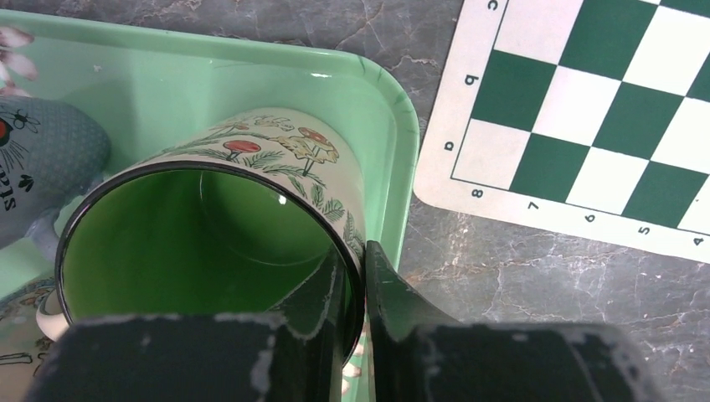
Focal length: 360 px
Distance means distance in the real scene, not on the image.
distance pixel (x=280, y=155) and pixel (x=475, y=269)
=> 17.2 cm
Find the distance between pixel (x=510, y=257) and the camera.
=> 24.0 cm
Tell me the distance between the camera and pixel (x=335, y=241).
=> 10.8 cm
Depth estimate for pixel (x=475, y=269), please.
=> 24.4 cm
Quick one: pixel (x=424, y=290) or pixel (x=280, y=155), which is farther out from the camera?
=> Pixel (x=424, y=290)
